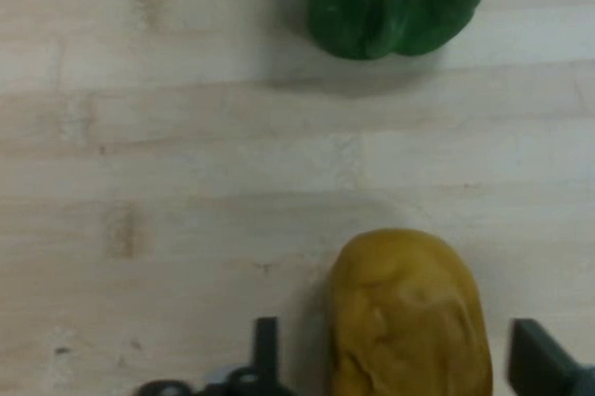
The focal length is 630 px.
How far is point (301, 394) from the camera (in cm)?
23.2
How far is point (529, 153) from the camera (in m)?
0.245
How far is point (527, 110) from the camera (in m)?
0.249
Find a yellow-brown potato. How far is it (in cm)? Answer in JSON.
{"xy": [411, 377], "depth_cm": 17.8}
